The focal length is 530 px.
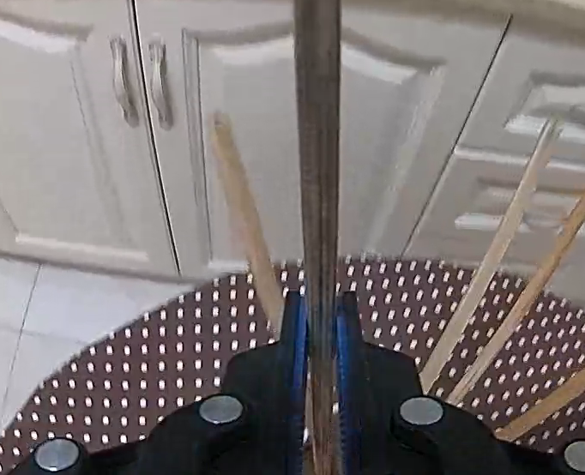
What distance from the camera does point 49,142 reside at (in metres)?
0.698

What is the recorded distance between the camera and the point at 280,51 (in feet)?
1.780

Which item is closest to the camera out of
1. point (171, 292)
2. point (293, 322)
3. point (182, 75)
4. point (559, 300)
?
point (293, 322)

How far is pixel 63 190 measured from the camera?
802mm

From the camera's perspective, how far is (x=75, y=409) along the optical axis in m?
0.295

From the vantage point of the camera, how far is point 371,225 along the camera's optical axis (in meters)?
0.821

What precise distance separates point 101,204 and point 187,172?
0.191 m

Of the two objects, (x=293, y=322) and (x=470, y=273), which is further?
(x=470, y=273)

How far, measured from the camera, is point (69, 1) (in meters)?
0.492

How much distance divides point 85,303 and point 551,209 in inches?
35.62

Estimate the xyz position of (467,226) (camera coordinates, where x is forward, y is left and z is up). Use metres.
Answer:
(0.814, -0.279, 0.014)

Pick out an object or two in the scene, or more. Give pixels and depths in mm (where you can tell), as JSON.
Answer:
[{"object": "dotted bench", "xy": [164, 376], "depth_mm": 314}, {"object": "grey metal chopstick", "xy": [316, 128]}]

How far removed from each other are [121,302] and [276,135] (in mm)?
587

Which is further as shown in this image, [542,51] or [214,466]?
[542,51]

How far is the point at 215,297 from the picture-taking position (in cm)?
34.4

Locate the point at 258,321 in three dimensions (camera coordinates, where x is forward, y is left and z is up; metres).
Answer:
(0.338, 0.022, -0.054)

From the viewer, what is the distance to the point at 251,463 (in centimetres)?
7.4

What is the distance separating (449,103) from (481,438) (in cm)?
57.2
